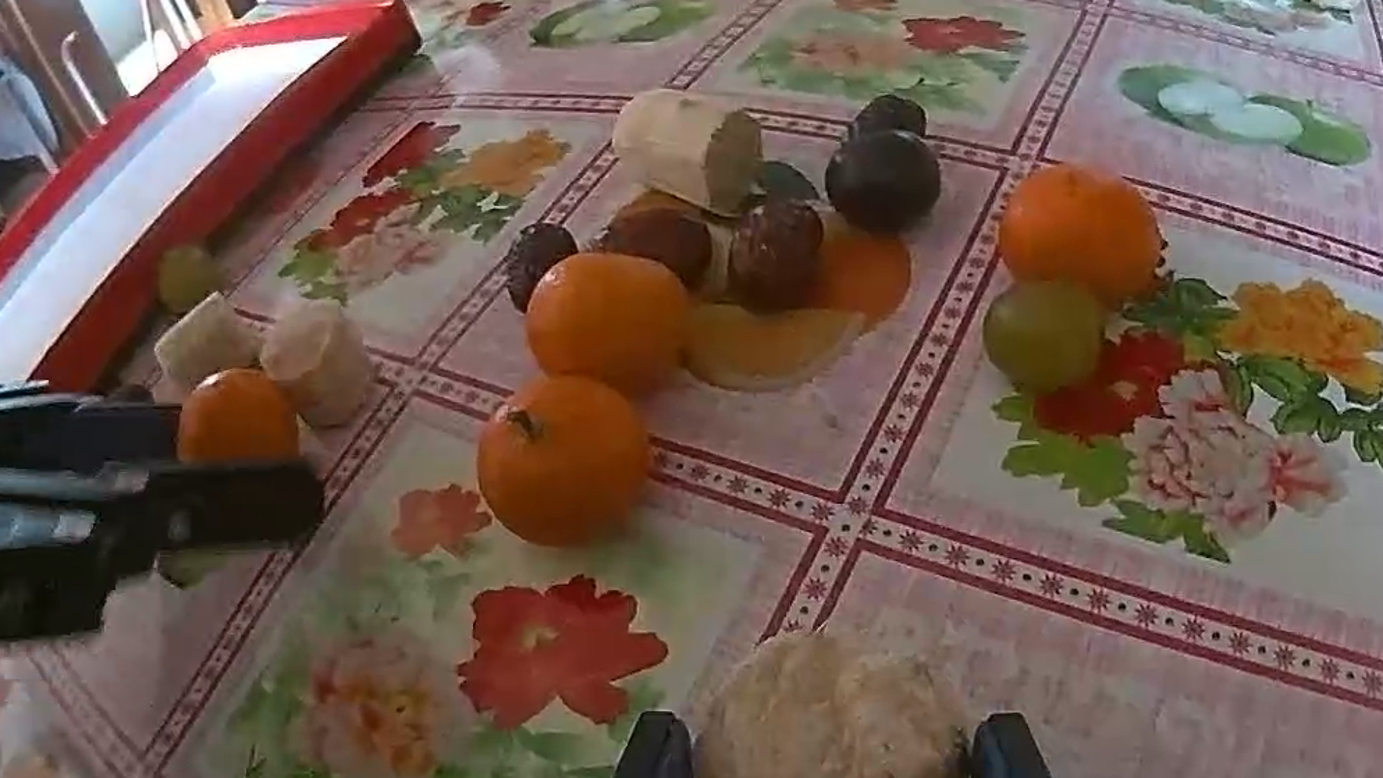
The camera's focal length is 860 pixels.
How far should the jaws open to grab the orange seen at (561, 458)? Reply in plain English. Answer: That'd be about 1.3 inches.
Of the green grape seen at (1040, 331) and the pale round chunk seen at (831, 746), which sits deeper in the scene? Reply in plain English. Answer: Probably the green grape.
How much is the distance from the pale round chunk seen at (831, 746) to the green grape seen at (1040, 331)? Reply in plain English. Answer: approx 3.9 inches
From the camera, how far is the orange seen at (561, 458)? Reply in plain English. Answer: I'd estimate 6.0 inches.
